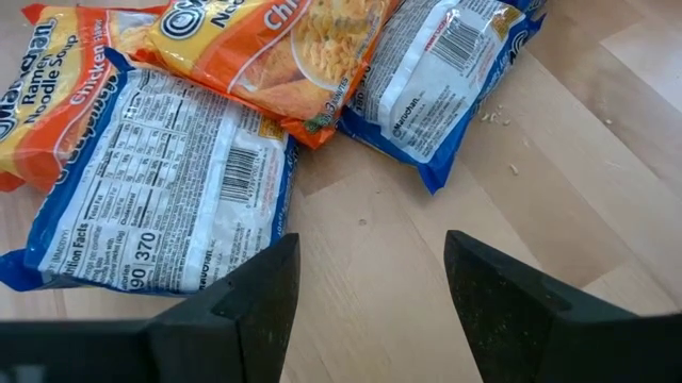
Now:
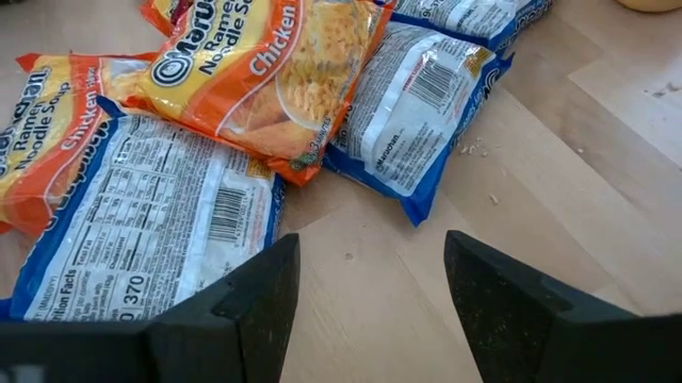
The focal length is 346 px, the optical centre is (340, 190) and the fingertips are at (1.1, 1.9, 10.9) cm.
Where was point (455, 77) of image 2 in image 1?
[481, 37]
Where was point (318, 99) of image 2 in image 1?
[336, 57]
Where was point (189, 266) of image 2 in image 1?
[200, 225]
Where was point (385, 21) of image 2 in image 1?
out of view
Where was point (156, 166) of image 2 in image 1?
[166, 123]
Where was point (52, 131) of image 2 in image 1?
[60, 85]
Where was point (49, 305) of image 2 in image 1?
[62, 258]
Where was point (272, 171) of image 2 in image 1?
[285, 132]
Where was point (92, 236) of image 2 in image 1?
[103, 191]
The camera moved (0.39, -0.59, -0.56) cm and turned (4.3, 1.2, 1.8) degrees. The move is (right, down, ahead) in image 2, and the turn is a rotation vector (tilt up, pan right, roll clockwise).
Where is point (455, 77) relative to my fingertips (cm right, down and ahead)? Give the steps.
Match in image 1: (481, 37)
Lens distortion: small
Without the rotation = (481, 37) rotated by (-4.3, -1.2, -1.8) degrees = (464, 64)
Shift in y = 64 - 77 = -13 px
Pixels from centre = 64 - 190 = -126 px
Depth = (focal length * move down - pixels from centre * move ahead) / shift = (346 * (-0.59) - (-126) * (-0.56)) / (-13) = (-204.14 - 70.56) / (-13) = -274.7 / (-13) = 21.1 cm
Right of the camera = (x - centre x) * depth / focal length = (455 - 340) * 21.1 / 346 = 7.0 cm
Down from the camera = (y - centre y) * depth / focal length = (77 - 190) * 21.1 / 346 = -6.9 cm
From the fingertips = (right, down, depth) - fingertips = (7.0, -6.9, 21.1) - (1.1, 1.9, 10.9) = (5.9, -8.8, 10.2) cm
Between the fingers? no
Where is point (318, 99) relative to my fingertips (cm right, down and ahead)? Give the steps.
Match in image 1: (336, 57)
Lens distortion: small
Without the rotation = (336, 57) rotated by (-4.3, -1.2, -1.8) degrees = (325, 86)
Shift in y = 86 - 99 = -13 px
Pixels from centre = 86 - 190 = -104 px
Depth = (focal length * move down - pixels from centre * move ahead) / shift = (346 * (-0.59) - (-104) * (-0.56)) / (-13) = (-204.14 - 58.24) / (-13) = -262.38 / (-13) = 20.2 cm
Right of the camera = (x - centre x) * depth / focal length = (318 - 340) * 20.2 / 346 = -1.3 cm
Down from the camera = (y - centre y) * depth / focal length = (99 - 190) * 20.2 / 346 = -5.3 cm
From the fingertips = (right, down, depth) - fingertips = (-1.3, -5.3, 20.2) - (1.1, 1.9, 10.9) = (-2.4, -7.2, 9.3) cm
Between the fingers? no
